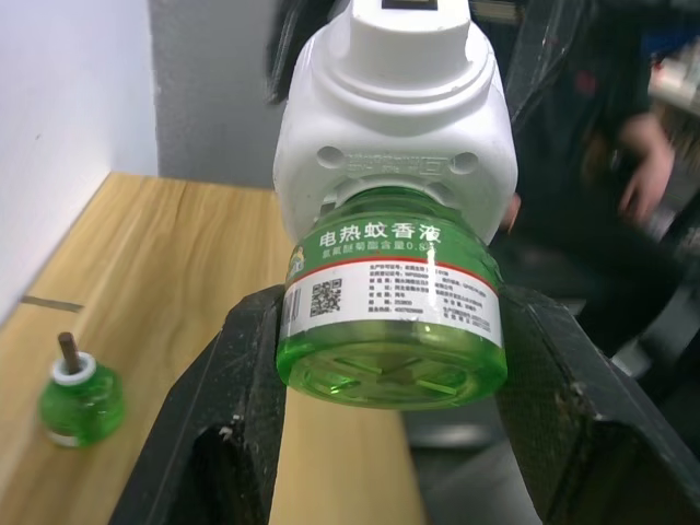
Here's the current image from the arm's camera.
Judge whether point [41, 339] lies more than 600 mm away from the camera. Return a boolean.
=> False
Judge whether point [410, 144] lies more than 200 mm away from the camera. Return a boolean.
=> False
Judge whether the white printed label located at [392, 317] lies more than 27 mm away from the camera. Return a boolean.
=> True
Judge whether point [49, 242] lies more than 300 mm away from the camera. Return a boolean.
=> True
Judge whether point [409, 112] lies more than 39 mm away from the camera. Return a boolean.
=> True
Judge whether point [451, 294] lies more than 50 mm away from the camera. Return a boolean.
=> True
